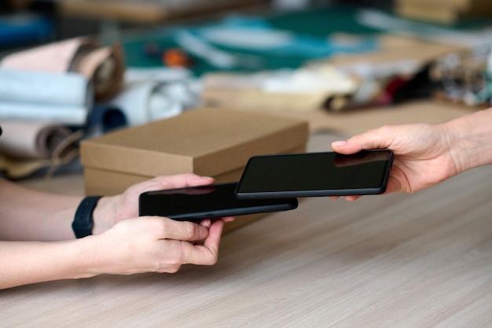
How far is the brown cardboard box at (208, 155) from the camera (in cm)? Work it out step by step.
Opposite edges: (81, 159), (309, 133)
Real size ≈ 27.2 cm
Apparent size = sqrt((309 - 81)^2 + (159 - 133)^2) = 229 px
Focal length ≈ 1030 px
Depth = focal length * real size / apparent size = 1030 * 27.2 / 229 = 122.3 cm
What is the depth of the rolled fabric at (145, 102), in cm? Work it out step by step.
Opposite edges: (108, 102), (182, 110)
Real size ≈ 10.9 cm
Apparent size = sqrt((182 - 108)^2 + (110 - 102)^2) = 74 px
Depth = focal length * real size / apparent size = 1030 * 10.9 / 74 = 151.7 cm
